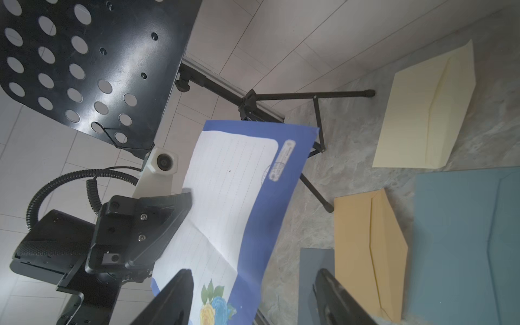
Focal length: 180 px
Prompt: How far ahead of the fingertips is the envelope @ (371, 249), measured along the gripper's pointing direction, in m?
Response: 0.204 m

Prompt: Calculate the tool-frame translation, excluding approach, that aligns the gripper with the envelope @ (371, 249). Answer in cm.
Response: right 24.0 cm and down 20.8 cm

